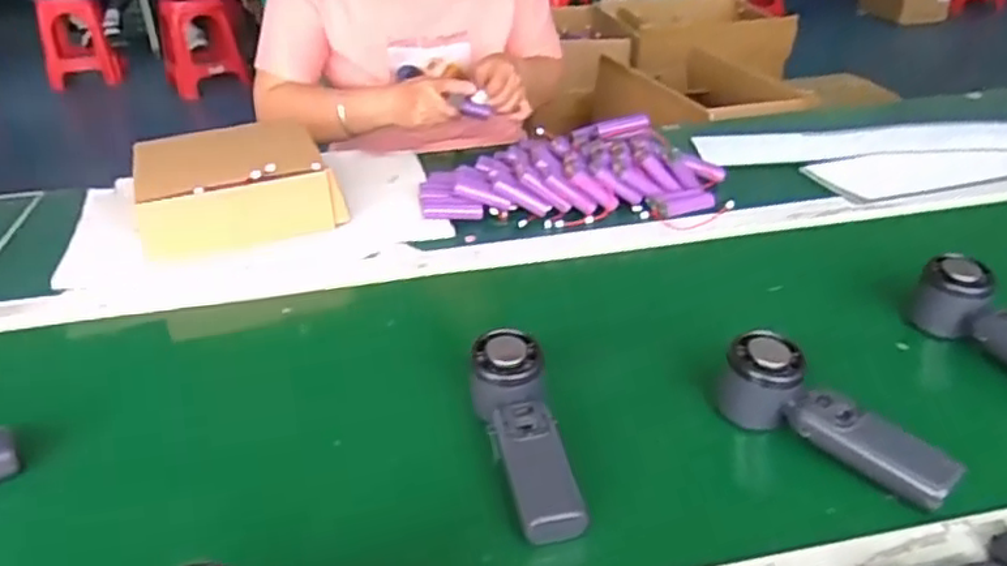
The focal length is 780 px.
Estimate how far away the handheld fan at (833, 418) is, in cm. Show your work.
Endpoints: (724, 364), (959, 481)
True span ≈ 18.1 cm
Span in pixels = √((959 − 724)² + (481 − 364)²) = 263 px
Depth = focal length × true span ÷ span in pixels = 780 × 18.1 ÷ 263 = 53.7 cm
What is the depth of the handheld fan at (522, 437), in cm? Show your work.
Endpoints: (493, 330), (554, 543)
True span ≈ 15.3 cm
Span in pixels = √((554 − 493)² + (543 − 330)²) = 222 px
Depth = focal length × true span ÷ span in pixels = 780 × 15.3 ÷ 222 = 53.8 cm
